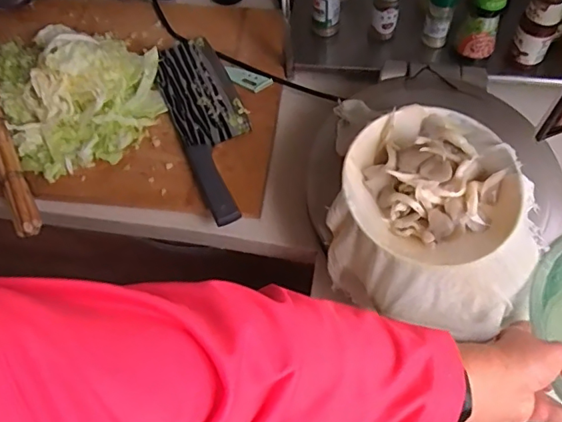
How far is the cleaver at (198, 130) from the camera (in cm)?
67.6
